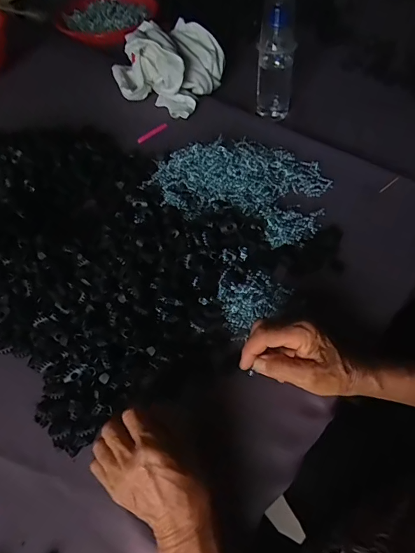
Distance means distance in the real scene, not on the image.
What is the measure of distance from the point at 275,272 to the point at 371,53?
0.64m

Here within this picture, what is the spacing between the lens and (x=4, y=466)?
39.6 centimetres

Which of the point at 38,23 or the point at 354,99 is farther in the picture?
the point at 38,23

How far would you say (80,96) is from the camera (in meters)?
0.89

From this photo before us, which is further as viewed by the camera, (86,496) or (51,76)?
(51,76)

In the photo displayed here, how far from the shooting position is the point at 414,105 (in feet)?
2.38

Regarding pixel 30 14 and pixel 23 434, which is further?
pixel 30 14

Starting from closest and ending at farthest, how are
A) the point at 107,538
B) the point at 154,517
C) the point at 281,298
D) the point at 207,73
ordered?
the point at 154,517 → the point at 107,538 → the point at 281,298 → the point at 207,73

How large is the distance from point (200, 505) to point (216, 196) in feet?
1.33

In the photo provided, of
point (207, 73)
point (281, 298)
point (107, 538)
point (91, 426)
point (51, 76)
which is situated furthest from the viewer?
point (51, 76)

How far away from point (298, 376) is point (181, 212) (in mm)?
293

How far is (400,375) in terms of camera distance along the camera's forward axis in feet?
1.26

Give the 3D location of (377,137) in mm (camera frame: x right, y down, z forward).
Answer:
(332, -271, 789)

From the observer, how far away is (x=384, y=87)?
0.78 meters

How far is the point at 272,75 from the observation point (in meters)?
0.72

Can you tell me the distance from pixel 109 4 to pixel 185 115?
594mm

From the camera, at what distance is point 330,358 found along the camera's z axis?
37.6 centimetres

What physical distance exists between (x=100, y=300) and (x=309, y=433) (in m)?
0.27

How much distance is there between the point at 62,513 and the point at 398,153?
804 millimetres

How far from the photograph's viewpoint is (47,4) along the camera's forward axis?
107.9 cm

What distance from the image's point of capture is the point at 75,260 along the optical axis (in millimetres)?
504

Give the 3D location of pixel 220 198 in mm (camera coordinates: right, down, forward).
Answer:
(19, -113, 587)

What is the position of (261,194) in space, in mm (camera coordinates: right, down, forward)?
(77, -117, 581)
